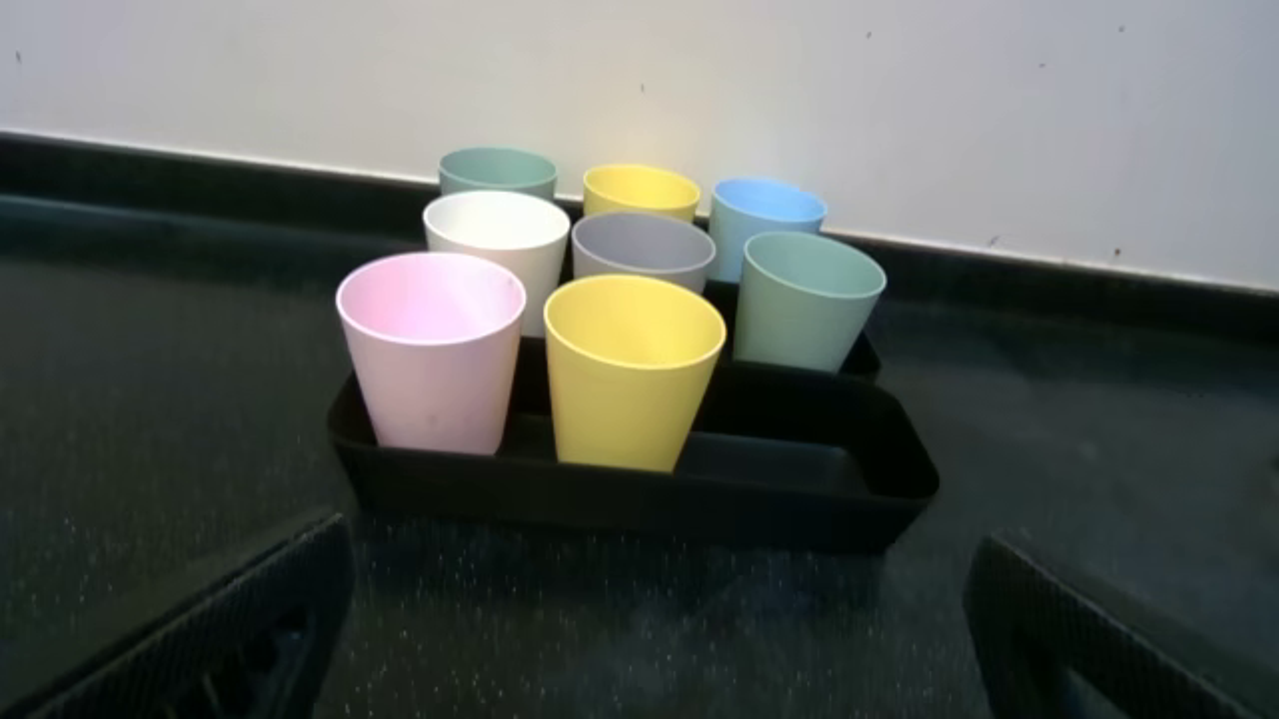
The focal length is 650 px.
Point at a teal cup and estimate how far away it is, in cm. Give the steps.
Position in the image: (784, 306)
Endpoints: (740, 292), (869, 309)
Size in pixels = sqrt((869 - 740)**2 + (309 - 292)**2) = 130 px
Real size ~ 6.6 cm
Distance from the camera = focal length * real size / size in pixels = 650 * 6.6 / 130 = 33.0 cm
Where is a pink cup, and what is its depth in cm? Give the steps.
Position in the image: (428, 302)
Endpoints: (419, 449), (434, 253)
Size in pixels = sqrt((434 - 419)**2 + (449 - 253)**2) = 197 px
Real size ~ 8.8 cm
Distance from the camera = focal length * real size / size in pixels = 650 * 8.8 / 197 = 29.0 cm
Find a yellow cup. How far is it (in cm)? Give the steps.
Position in the image: (636, 330)
Endpoints: (634, 276), (634, 466)
Size in pixels = 466 - 276 = 190 px
Real size ~ 8.6 cm
Distance from the camera = focal length * real size / size in pixels = 650 * 8.6 / 190 = 29.4 cm
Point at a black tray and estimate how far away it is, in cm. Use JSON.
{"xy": [780, 460], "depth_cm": 33.8}
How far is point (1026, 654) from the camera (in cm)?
8.1
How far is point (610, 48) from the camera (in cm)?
43.6
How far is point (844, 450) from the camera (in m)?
0.347
